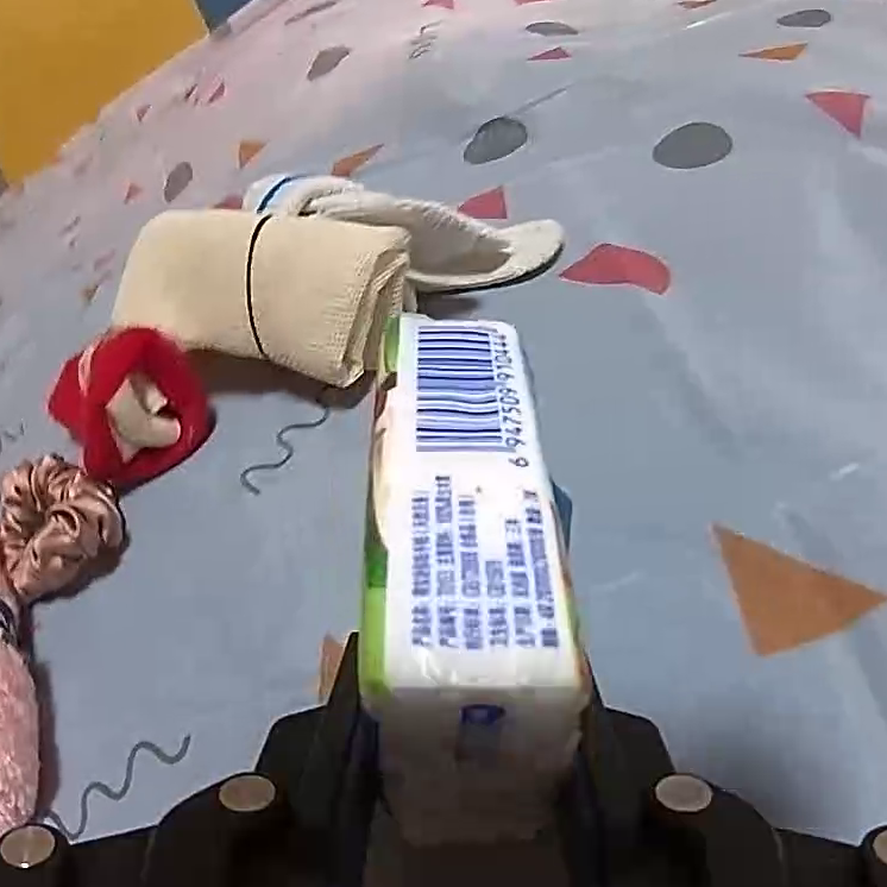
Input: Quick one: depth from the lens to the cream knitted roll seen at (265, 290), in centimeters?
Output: That's 20.7 centimeters.
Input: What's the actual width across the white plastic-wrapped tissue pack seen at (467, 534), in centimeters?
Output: Looks like 2.4 centimeters.
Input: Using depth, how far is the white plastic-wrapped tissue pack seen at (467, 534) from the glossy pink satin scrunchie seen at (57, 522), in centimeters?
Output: Around 17.0 centimeters, point to point.
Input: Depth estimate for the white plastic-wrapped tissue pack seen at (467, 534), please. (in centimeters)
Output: It's roughly 8.9 centimeters from the lens.
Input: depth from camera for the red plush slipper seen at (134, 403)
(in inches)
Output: About 8.2 inches from the camera.
